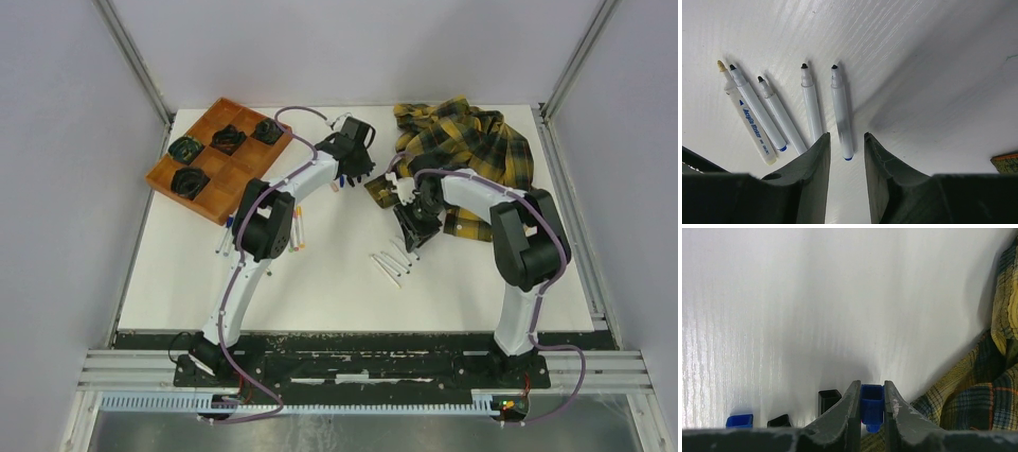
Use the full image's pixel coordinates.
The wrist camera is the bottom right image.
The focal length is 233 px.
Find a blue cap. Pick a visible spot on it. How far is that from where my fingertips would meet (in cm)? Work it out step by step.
Where the fingertips would meet: at (872, 386), depth: about 14.9 cm
Blue cap: at (872, 403), depth: about 13.1 cm
Ahead = object depth - fingertip depth = 13.1 - 14.9 = -1.8 cm
Right of the fingertips: about 0.0 cm
Down from the fingertips: about 0.8 cm
Total distance = sqrt(ahead^2 + right^2 + down^2) = sqrt((-1.8)^2 + 0.0^2 + 0.8^2) = 2.0 cm
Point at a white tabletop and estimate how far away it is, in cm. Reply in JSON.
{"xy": [801, 302], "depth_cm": 12.7}
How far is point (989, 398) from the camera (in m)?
0.158
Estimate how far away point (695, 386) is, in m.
0.114
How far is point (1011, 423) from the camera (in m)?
0.153
